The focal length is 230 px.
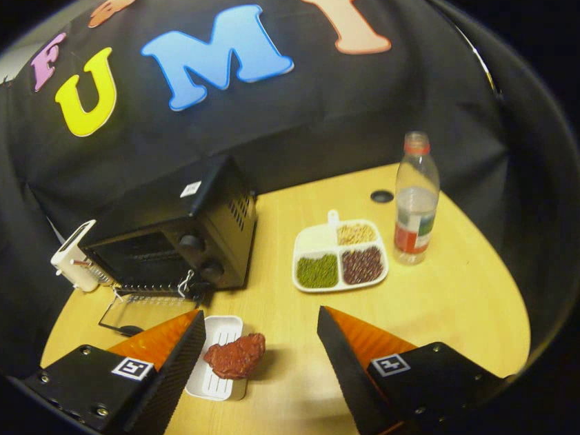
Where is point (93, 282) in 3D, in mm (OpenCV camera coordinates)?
(-604, 235, 458)

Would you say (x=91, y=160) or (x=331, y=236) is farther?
(x=91, y=160)

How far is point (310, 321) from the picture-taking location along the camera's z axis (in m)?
0.285

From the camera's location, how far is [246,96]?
437mm

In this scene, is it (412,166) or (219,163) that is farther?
(219,163)

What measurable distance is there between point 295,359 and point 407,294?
0.189m

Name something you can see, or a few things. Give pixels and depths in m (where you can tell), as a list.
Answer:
- oven [174,240]: 0.287 m
- bottle [416,198]: 0.247 m
- meat [236,354]: 0.201 m
- toaster [72,256]: 0.393 m
- table [436,312]
- divided dish [339,260]: 0.352 m

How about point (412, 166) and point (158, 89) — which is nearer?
point (412, 166)

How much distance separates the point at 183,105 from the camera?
1.424 feet

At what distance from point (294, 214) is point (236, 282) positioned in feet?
0.746

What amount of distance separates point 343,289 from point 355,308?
4.1 cm

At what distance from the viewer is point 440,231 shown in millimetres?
349

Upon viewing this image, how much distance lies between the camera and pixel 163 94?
0.407 metres

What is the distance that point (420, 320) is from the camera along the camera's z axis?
0.234 m

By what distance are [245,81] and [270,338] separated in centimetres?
57.6

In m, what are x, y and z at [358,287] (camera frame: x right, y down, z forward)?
(0.103, 0.114, 0.300)

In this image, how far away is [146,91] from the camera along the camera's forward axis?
15.41 inches

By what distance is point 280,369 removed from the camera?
0.744ft
